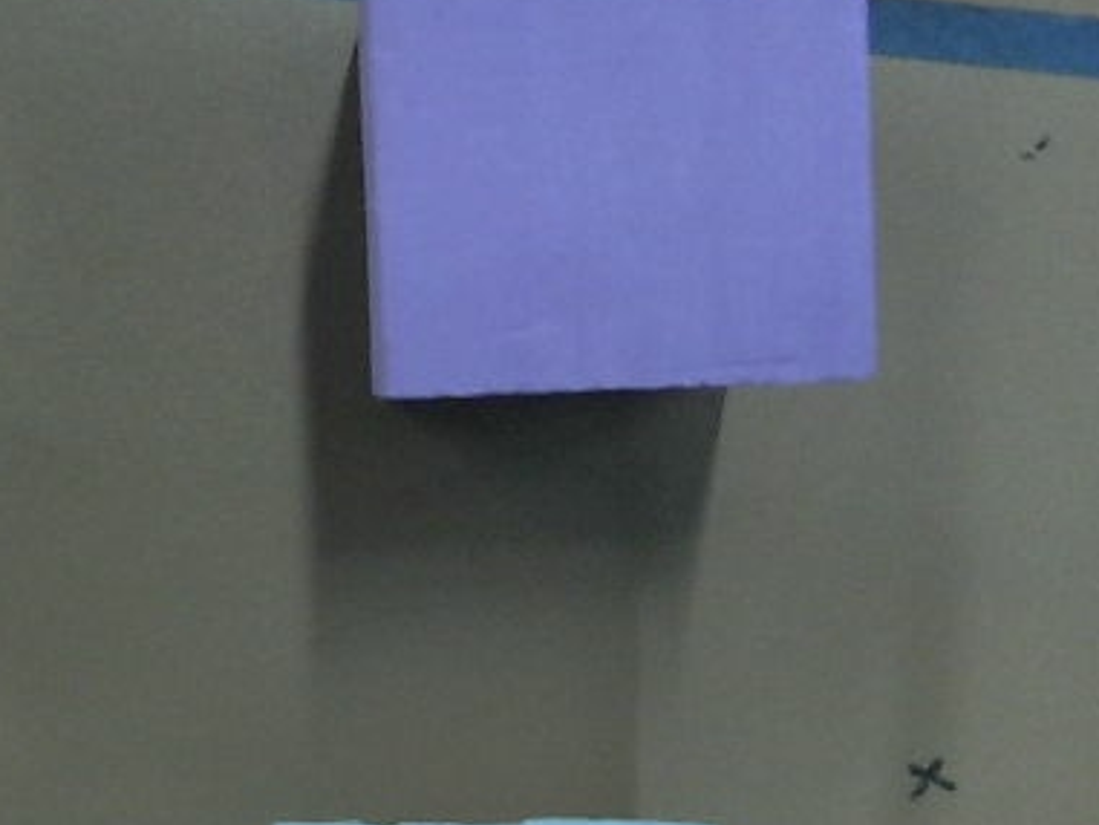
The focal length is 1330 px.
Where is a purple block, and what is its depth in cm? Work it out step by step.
Pixel: (615, 79)
Edge pixels: (366, 146), (871, 133)
Apparent span = √((871 - 366)² + (146 - 133)²) = 505 px
Actual span ≈ 6.1 cm
Depth = focal length × actual span / apparent span = 1330 × 6.1 / 505 = 16.1 cm
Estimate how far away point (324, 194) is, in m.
0.218
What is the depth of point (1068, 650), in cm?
22.5
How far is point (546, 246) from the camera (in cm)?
15.9
